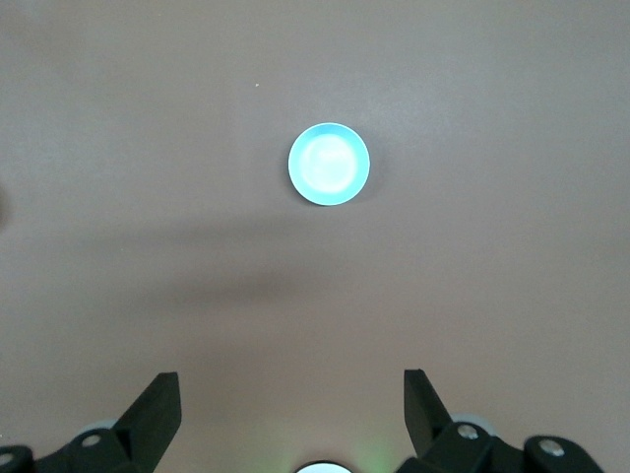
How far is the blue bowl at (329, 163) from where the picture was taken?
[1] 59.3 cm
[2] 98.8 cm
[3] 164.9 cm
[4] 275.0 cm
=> [1]
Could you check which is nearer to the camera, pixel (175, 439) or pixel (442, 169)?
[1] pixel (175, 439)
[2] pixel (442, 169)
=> [2]
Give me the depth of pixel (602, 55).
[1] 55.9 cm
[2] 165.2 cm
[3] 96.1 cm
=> [1]
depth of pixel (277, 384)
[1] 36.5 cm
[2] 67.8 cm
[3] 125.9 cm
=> [2]
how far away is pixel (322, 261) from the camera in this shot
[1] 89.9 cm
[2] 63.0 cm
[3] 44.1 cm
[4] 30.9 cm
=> [2]
